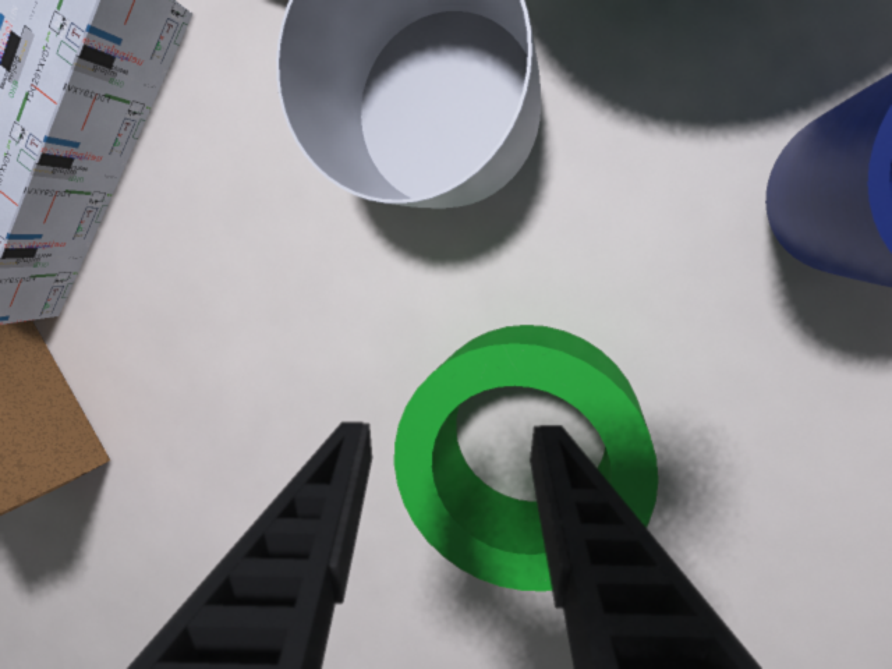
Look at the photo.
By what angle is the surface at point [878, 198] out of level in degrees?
0°
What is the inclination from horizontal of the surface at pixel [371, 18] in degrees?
88°
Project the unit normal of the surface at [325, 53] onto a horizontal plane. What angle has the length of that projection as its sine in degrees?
89°
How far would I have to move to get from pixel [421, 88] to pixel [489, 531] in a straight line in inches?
8 inches
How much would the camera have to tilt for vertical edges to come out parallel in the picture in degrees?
72°
